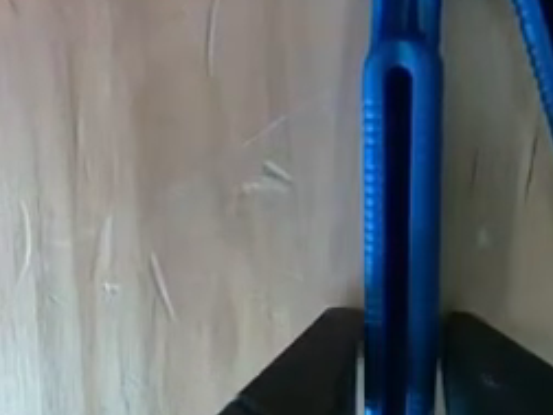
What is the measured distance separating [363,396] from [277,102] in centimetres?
4.6

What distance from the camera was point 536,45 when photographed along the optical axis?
0.280 ft

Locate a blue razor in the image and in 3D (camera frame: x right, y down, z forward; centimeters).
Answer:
[400,93], at (1.6, -1.4, 8.8)

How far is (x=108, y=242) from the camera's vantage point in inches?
4.17

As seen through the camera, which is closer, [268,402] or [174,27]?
[268,402]

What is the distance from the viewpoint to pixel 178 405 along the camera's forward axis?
0.11 m

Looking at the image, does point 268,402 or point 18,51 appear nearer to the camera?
point 268,402

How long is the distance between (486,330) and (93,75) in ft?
0.21

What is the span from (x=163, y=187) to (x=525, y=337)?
0.06 m

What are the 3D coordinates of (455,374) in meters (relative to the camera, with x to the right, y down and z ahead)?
(0.023, 0.022, 0.091)

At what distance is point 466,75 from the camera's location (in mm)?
95

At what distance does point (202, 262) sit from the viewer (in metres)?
0.10

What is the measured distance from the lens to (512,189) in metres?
0.10

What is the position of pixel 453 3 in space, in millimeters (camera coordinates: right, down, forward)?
(23, -27, 93)

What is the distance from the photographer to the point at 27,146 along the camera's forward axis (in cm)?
10.4

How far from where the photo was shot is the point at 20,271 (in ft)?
0.35
